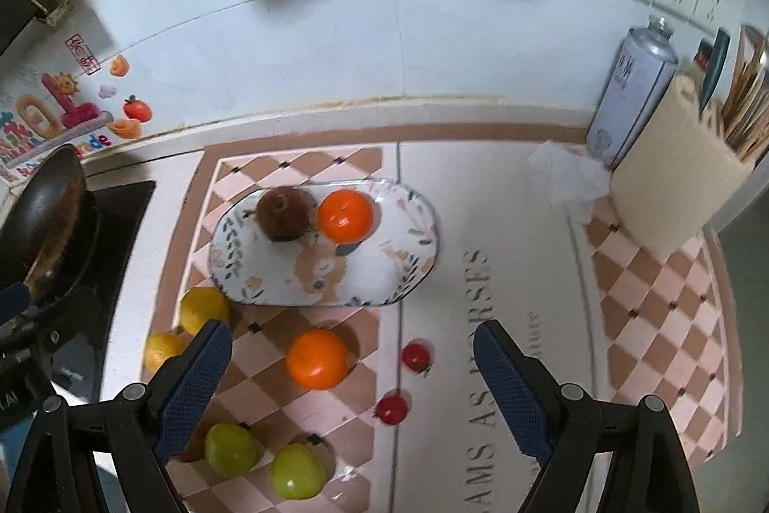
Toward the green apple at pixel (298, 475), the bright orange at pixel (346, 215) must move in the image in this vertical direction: down.
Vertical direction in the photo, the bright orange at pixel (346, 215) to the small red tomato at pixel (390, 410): down.
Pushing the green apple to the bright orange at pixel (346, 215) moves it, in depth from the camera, farther
